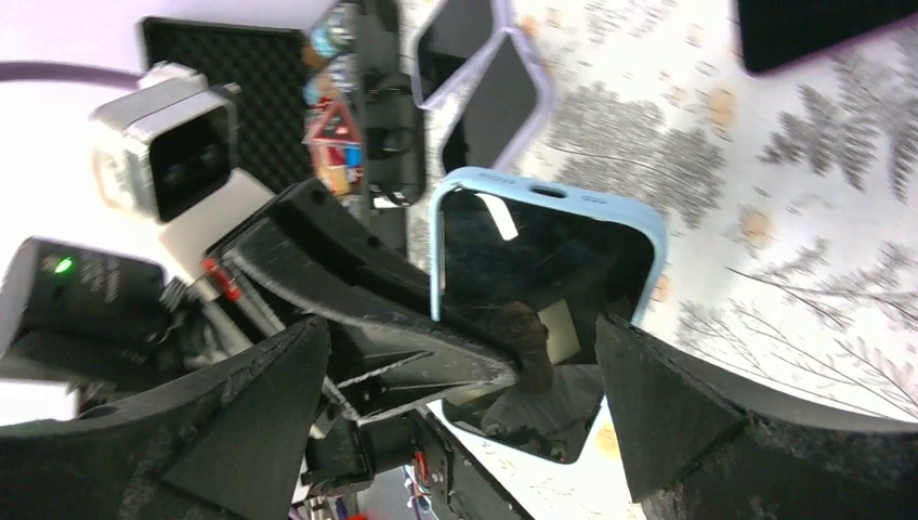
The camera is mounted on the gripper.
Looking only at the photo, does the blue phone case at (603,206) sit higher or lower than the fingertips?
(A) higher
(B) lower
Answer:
A
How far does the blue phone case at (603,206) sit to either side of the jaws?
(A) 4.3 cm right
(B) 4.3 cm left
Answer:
A
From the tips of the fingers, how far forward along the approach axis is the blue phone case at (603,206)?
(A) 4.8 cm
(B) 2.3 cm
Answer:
B
